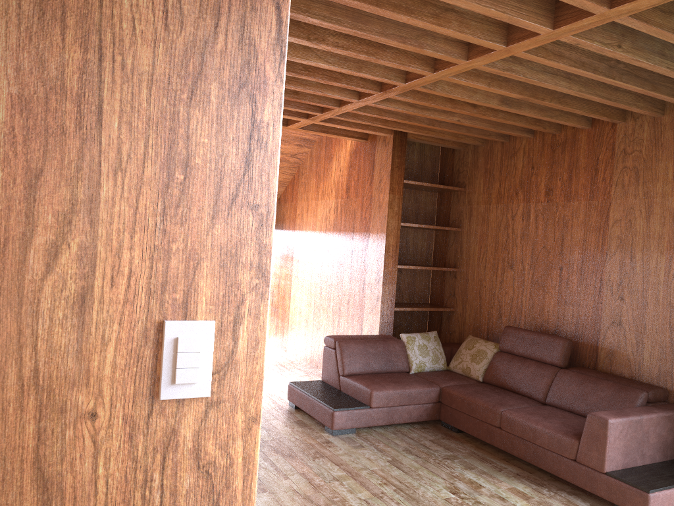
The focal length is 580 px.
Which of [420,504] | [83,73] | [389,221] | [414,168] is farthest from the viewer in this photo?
[414,168]

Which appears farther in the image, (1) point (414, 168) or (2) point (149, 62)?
(1) point (414, 168)

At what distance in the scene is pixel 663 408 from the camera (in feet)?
11.4

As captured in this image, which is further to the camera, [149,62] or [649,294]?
[649,294]

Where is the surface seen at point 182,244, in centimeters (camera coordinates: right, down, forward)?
(-26, -2, 93)

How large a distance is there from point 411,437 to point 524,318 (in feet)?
4.70

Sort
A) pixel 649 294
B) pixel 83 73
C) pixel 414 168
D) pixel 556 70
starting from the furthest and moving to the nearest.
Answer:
pixel 414 168 → pixel 649 294 → pixel 556 70 → pixel 83 73

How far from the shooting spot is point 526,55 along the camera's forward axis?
9.34ft

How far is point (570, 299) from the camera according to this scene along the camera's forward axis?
4.37m

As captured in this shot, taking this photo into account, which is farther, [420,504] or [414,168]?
[414,168]

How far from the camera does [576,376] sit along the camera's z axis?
13.0 feet

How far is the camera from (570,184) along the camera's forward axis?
174 inches

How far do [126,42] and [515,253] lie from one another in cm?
438

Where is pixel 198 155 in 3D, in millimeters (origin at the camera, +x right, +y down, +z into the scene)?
(-238, -161, 937)

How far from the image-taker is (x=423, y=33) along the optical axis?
9.39 feet

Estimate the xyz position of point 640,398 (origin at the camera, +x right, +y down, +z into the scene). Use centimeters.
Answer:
(178, 86, 353)

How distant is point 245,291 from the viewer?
38.9 inches

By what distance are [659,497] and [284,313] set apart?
15.3ft

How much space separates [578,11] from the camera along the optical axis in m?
2.40

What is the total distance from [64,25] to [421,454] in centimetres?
345

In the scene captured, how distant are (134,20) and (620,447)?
129 inches

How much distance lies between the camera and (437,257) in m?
5.81

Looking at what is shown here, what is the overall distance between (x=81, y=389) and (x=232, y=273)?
0.28 metres
